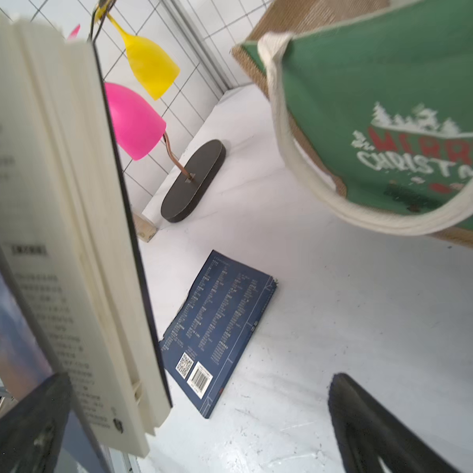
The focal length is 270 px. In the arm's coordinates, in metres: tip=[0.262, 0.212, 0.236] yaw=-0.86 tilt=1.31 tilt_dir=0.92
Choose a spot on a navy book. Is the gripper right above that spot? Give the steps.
Navy book: pixel (210, 330)
Going straight down, the gripper lands at: (360, 463)
Error right in the image ≈ -0.141 m
Error up in the image ≈ 0.144 m
Image right, in the arm's axes = (cos(yaw), sin(yaw)) = (cos(-0.86), sin(-0.86)) = (0.652, -0.758)
Image up, in the arm's axes = (-sin(yaw), cos(yaw)) = (0.758, 0.652)
Move = error right × image right + error up × image up = -0.141 × (0.652, -0.758) + 0.144 × (0.758, 0.652) = (0.017, 0.201) m
New position = tip + move = (0.262, 0.212) + (0.017, 0.201) = (0.279, 0.413) m
Length of the move = √(0.017² + 0.201²) = 0.202 m
Lined up (within 0.02 m)? 0.202 ≥ 0.02, so no
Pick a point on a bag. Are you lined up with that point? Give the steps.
Bag: pixel (434, 97)
Going straight down, the gripper lands at: (360, 463)
Error right in the image ≈ 0.130 m
Error up in the image ≈ 0.120 m
Image right, in the arm's axes = (cos(yaw), sin(yaw)) = (cos(-0.86), sin(-0.86)) = (0.652, -0.758)
Image up, in the arm's axes = (-sin(yaw), cos(yaw)) = (0.758, 0.652)
Move = error right × image right + error up × image up = 0.130 × (0.652, -0.758) + 0.120 × (0.758, 0.652) = (0.176, -0.020) m
New position = tip + move = (0.262, 0.212) + (0.176, -0.020) = (0.438, 0.192) m
Length of the move = √(0.176² + (-0.020)²) = 0.177 m
Lined up (within 0.02 m)? 0.177 ≥ 0.02, so no
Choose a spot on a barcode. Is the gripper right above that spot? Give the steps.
Barcode: pixel (200, 380)
Going straight down, the gripper lands at: (360, 463)
Error right in the image ≈ -0.164 m
Error up in the image ≈ 0.088 m
Image right, in the arm's axes = (cos(yaw), sin(yaw)) = (cos(-0.86), sin(-0.86)) = (0.652, -0.758)
Image up, in the arm's axes = (-sin(yaw), cos(yaw)) = (0.758, 0.652)
Move = error right × image right + error up × image up = -0.164 × (0.652, -0.758) + 0.088 × (0.758, 0.652) = (-0.040, 0.182) m
New position = tip + move = (0.262, 0.212) + (-0.040, 0.182) = (0.222, 0.394) m
Length of the move = √((-0.040)² + 0.182²) = 0.186 m
Lined up (within 0.02 m)? 0.186 ≥ 0.02, so no
